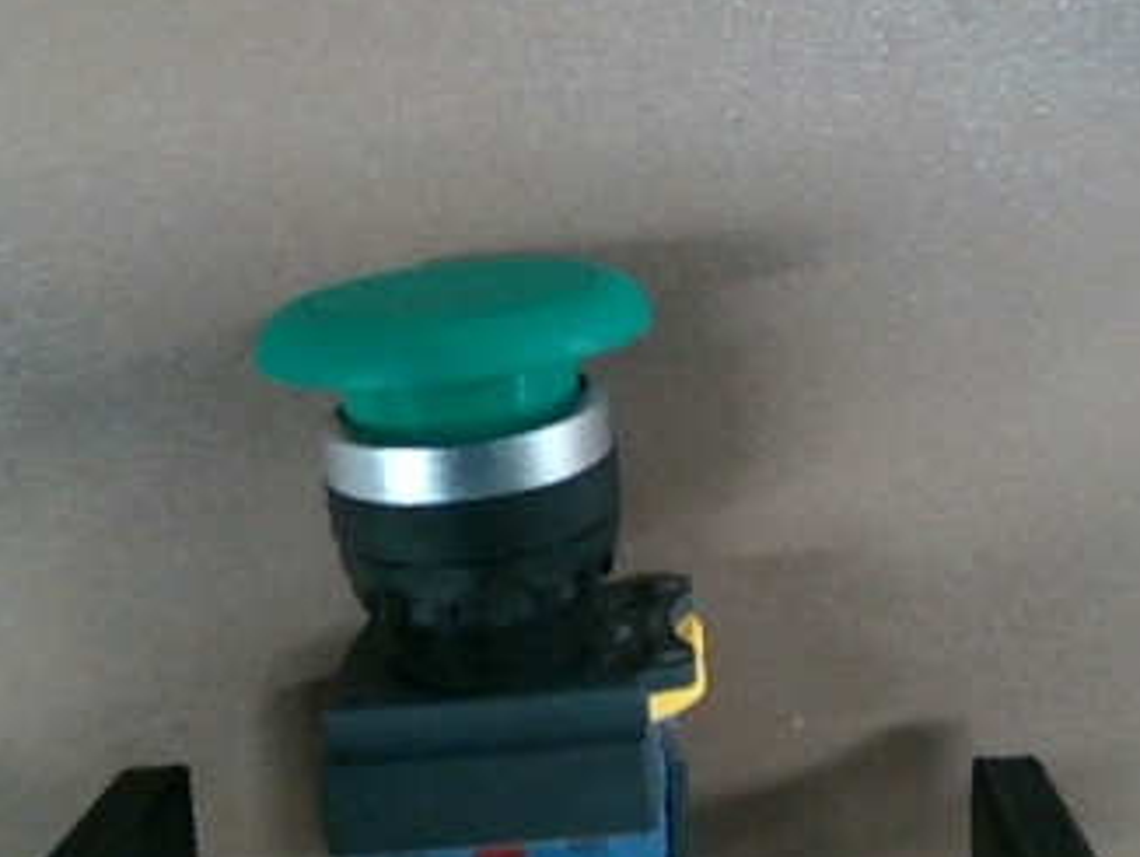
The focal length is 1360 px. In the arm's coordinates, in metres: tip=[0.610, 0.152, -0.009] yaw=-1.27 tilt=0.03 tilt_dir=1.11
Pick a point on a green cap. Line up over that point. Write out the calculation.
Green cap: pixel (442, 351)
Going straight down, the gripper lands at: (583, 788)
Offset right in the image ≈ -0.009 m
Offset up in the image ≈ 0.058 m
Image right, in the arm's axes = (cos(yaw), sin(yaw)) = (cos(-1.27), sin(-1.27)) = (0.296, -0.955)
Image up, in the arm's axes = (-sin(yaw), cos(yaw)) = (0.955, 0.296)
Move = offset right × image right + offset up × image up = -0.009 × (0.296, -0.955) + 0.058 × (0.955, 0.296) = (0.053, 0.026) m
New position = tip + move = (0.610, 0.152) + (0.053, 0.026) = (0.663, 0.178) m
Length of the move = √(0.053² + 0.026²) = 0.059 m
Lined up to begin with (within 0.02 m)? 0.059 ≥ 0.02, so no
